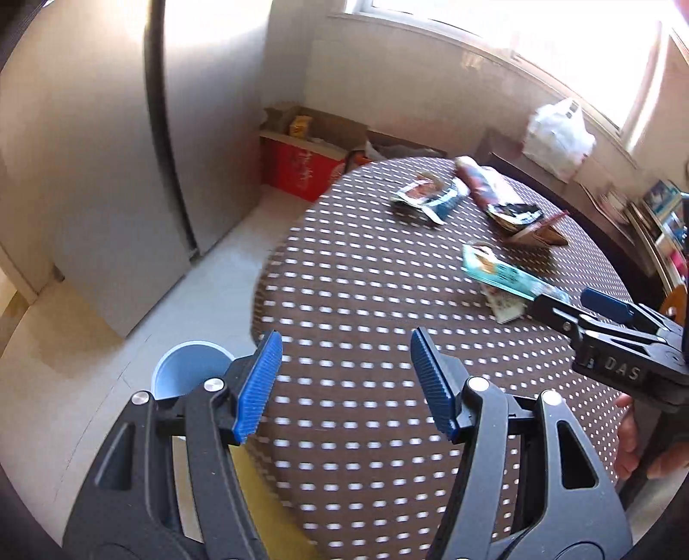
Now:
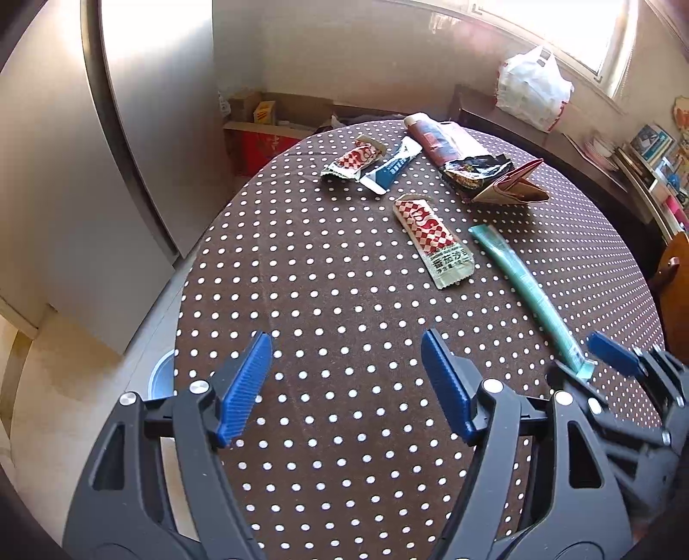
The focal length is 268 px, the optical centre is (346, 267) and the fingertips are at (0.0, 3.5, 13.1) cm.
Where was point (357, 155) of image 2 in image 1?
[421, 188]
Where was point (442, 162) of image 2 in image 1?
[485, 204]
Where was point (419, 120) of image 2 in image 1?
[467, 164]
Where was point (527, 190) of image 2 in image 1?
[553, 236]
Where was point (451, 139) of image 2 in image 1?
[493, 185]
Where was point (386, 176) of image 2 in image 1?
[443, 210]
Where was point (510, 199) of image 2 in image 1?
[539, 242]
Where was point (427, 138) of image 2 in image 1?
[474, 181]
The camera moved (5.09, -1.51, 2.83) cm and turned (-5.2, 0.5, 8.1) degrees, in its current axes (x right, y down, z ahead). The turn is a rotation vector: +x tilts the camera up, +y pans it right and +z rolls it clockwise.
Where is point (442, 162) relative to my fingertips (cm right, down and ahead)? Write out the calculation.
In image 1: (485, 204)
Lens distortion: too large to triangulate
Estimated depth ≈ 24.3 cm
Right of the camera ≈ 9.7 cm
Down from the camera ≈ -10.6 cm
From the fingertips = (right, down, depth) − fingertips = (9.7, -10.6, 24.3) − (0.0, 3.5, 13.1) = (9.7, -14.1, 11.2) cm
Between the fingers? no
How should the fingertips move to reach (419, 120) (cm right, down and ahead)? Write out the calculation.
In image 1: (467, 164)
Lens distortion: too large to triangulate
Estimated depth ≈ 27.3 cm
Right of the camera ≈ 8.6 cm
Down from the camera ≈ -17.3 cm
From the fingertips = (right, down, depth) − fingertips = (8.6, -17.3, 27.3) − (0.0, 3.5, 13.1) = (8.6, -20.8, 14.2) cm
Between the fingers? no
